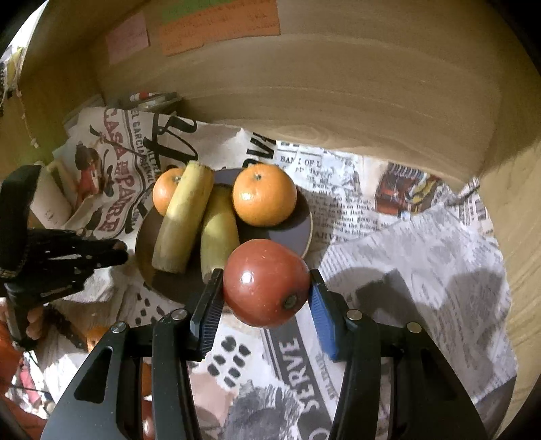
1. I wonder if the newspaper-print cloth at (422,270) is further away from the camera than the large shiny red tomato at (267,282). Reply YES or NO.
YES
2. I wonder if pixel (112,99) is further away from the camera than pixel (404,218). Reply YES or NO.
YES
3. I wonder if pixel (145,257) is further away from the camera than pixel (400,149). Reply YES or NO.
NO
